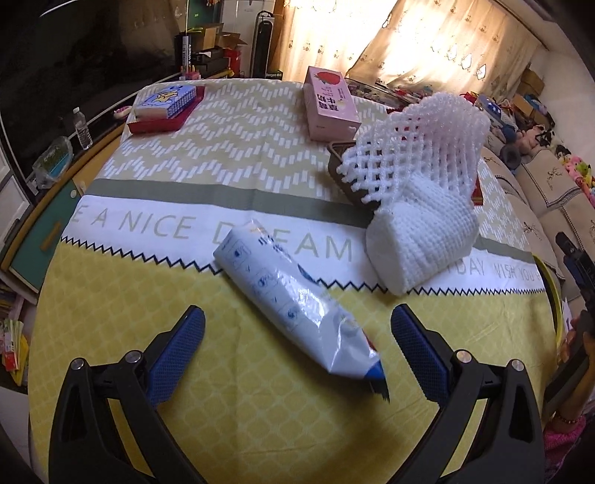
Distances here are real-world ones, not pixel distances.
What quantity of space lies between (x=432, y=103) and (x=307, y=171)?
13.5 centimetres

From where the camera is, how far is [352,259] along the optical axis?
0.154 metres

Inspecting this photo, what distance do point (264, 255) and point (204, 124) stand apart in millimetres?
198

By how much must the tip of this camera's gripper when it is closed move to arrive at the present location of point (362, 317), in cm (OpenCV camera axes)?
(4.1, 0.9, 0.0)

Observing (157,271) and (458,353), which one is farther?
(157,271)

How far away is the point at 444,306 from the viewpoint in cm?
14.4

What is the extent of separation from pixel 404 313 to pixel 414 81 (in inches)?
114.11

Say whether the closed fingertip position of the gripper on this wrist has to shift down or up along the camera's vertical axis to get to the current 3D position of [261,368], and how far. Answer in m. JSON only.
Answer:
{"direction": "down", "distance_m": 0.029}

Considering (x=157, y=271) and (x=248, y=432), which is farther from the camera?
(x=157, y=271)

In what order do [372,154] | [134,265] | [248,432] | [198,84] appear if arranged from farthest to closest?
[198,84] → [372,154] → [134,265] → [248,432]

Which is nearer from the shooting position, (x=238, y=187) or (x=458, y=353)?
(x=458, y=353)

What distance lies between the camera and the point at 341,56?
1.863 m

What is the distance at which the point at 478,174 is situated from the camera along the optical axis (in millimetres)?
293

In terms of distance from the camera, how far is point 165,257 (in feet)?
0.430

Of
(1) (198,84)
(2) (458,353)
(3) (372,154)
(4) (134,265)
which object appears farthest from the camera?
(1) (198,84)

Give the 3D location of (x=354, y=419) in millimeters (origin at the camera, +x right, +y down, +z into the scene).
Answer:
(32, 94, 95)

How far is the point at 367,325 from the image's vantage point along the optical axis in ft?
0.421

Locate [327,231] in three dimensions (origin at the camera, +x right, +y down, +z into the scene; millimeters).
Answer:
(23, -10, 164)

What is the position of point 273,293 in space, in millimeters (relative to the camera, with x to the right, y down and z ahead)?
(-11, 24, 113)

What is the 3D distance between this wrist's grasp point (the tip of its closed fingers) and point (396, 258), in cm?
6.9

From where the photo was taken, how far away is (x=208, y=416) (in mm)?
85

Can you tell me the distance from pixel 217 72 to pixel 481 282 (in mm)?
2060

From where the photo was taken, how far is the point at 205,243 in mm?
141

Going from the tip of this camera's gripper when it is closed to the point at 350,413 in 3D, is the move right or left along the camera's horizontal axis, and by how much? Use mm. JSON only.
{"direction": "right", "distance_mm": 30}

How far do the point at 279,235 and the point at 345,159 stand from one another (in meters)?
0.075

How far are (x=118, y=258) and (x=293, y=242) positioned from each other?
12.5 cm

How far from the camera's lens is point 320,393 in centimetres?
10.2
